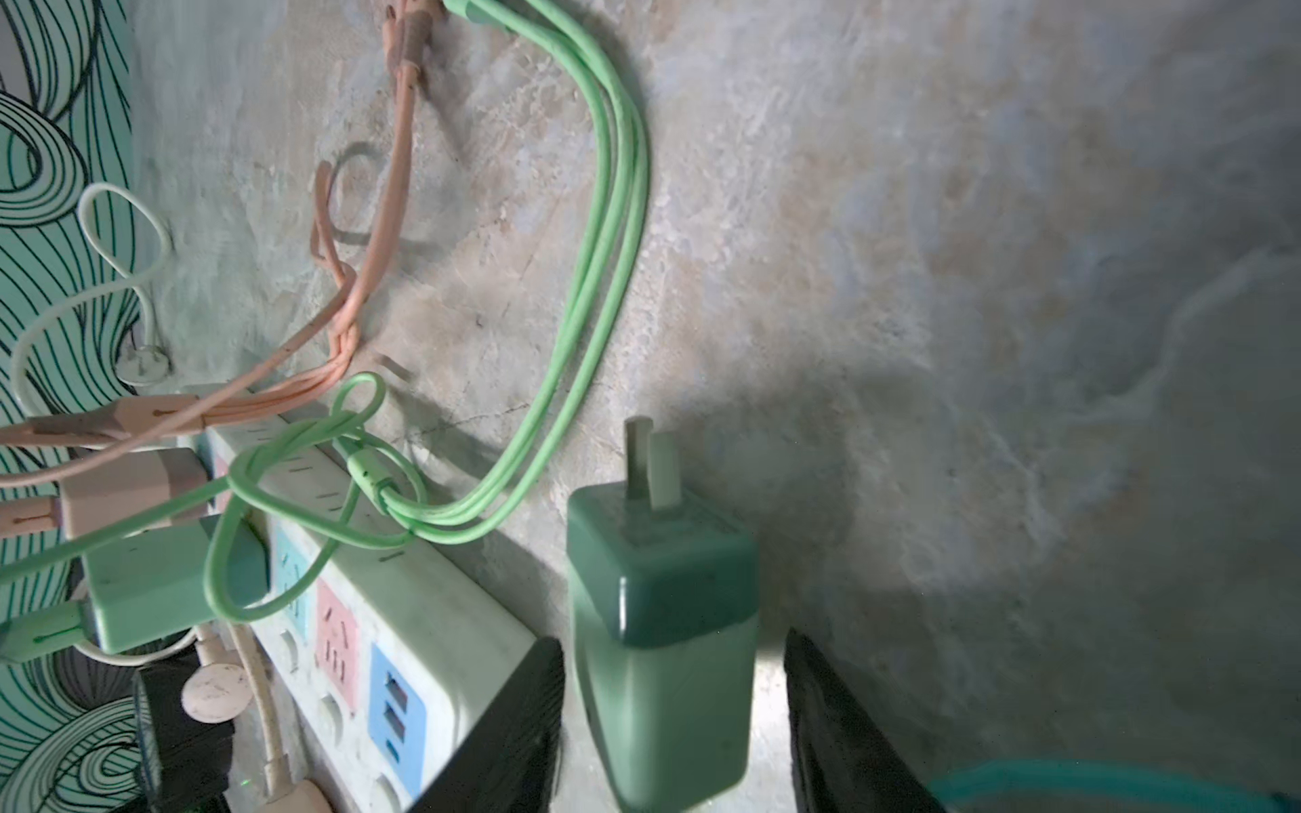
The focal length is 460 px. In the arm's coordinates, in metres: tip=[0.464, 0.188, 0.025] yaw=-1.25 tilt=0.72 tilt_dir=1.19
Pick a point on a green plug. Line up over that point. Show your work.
Green plug: pixel (663, 619)
Where the gripper would land: (664, 660)
Gap right in the picture ~ 0.009 m
Gap up in the picture ~ 0.016 m
Picture right, in the arm's axes = (cos(yaw), sin(yaw)) = (cos(-1.25), sin(-1.25)) = (0.315, -0.949)
Picture up, in the arm's axes = (-sin(yaw), cos(yaw)) = (0.949, 0.315)
Move = gap right * picture right + gap up * picture up = 0.009 * (0.315, -0.949) + 0.016 * (0.949, 0.315) = (0.018, -0.004) m
Goal = tip + move = (0.464, 0.188) + (0.018, -0.004) = (0.482, 0.184) m
Distance to move = sqrt(0.018**2 + (-0.004)**2) = 0.018 m
Lined up before moving (within 0.02 m)? 0.018 < 0.02, so yes
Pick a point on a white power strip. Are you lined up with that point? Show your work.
White power strip: pixel (395, 606)
Where the gripper would land: (664, 660)
Gap right in the picture ~ -0.098 m
Gap up in the picture ~ -0.012 m, ignoring height (the point only appears above the landing spot because of the viewpoint)
Picture right, in the arm's axes = (cos(yaw), sin(yaw)) = (cos(-1.25), sin(-1.25)) = (0.315, -0.949)
Picture up, in the arm's axes = (-sin(yaw), cos(yaw)) = (0.949, 0.315)
Move = gap right * picture right + gap up * picture up = -0.098 * (0.315, -0.949) + (-0.012) * (0.949, 0.315) = (-0.042, 0.089) m
Goal = tip + move = (0.464, 0.188) + (-0.042, 0.089) = (0.422, 0.277) m
Distance to move = sqrt((-0.042)**2 + 0.089**2) = 0.098 m
Lined up (within 0.02 m)? 0.098 >= 0.02, so no
